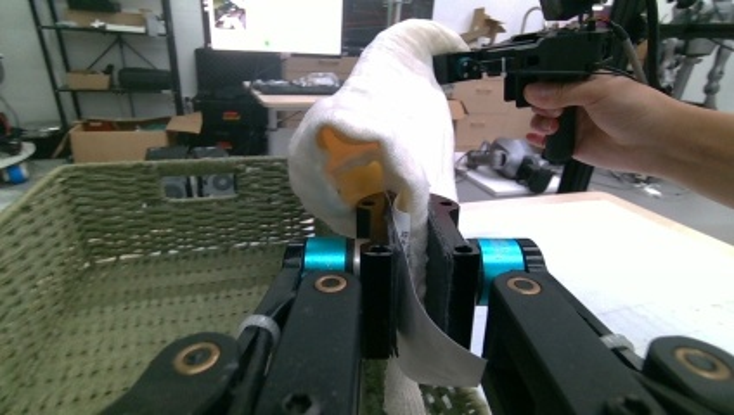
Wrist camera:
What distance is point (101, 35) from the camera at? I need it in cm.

about 254.7 cm

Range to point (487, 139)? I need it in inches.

about 125.0 in

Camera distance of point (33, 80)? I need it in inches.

about 100.0 in

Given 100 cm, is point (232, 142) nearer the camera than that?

no

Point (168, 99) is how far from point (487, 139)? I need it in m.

about 2.545 m

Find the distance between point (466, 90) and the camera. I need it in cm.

about 292.3 cm

